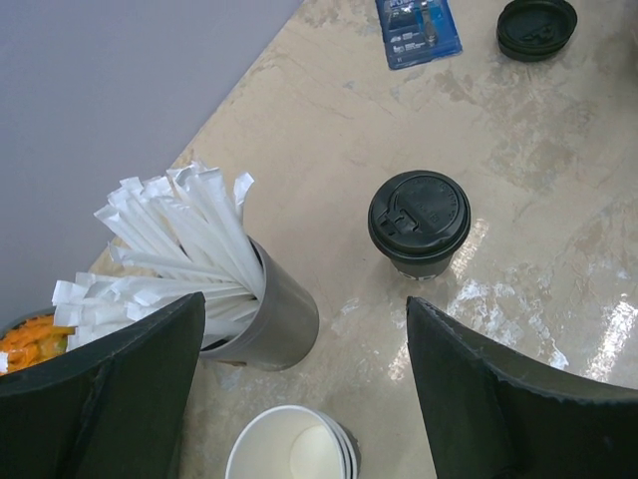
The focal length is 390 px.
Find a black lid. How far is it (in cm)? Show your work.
Position in the image: (420, 210)
Edges: (369, 212), (469, 219)
Size in pixels = sqrt((469 - 369)**2 + (219 - 212)**2) = 100 px
Real size ~ 8.5 cm
Distance = focal length * real size / size in pixels = 390 * 8.5 / 100 = 33.1 cm
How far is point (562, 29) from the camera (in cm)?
49.1
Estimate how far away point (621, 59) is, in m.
0.477
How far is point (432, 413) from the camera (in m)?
0.114
